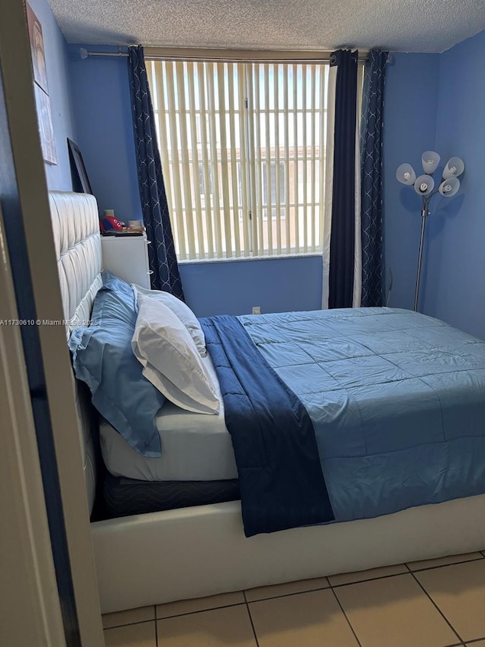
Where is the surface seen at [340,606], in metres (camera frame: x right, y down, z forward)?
(0.34, 0.98, 1.61)

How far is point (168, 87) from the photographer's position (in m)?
3.70

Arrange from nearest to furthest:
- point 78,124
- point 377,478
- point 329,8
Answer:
point 377,478 < point 329,8 < point 78,124

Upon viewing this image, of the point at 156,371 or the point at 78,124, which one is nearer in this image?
the point at 156,371

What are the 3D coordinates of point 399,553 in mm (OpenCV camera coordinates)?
(596, 869, 1745)

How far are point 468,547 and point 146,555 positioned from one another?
1242 mm

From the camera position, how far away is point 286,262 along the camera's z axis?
167 inches

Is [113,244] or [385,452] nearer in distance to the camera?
[385,452]

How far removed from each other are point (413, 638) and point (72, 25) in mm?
3889

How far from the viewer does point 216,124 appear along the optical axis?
384cm

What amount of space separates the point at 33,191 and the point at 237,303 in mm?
3550

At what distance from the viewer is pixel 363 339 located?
2492mm

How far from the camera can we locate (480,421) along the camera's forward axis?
68.4 inches

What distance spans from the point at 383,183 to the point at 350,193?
374 millimetres

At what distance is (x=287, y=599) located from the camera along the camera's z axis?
1640 mm

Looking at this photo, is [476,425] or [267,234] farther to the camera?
[267,234]

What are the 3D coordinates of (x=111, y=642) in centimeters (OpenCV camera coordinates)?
(-42, 103, 149)

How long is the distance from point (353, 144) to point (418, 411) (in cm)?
293

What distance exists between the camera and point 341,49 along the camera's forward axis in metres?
3.78

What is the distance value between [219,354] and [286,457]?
79 cm

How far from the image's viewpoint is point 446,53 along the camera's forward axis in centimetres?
396

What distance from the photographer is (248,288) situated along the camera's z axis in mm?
4222

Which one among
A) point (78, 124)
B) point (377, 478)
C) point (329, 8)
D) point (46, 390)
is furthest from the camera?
point (78, 124)
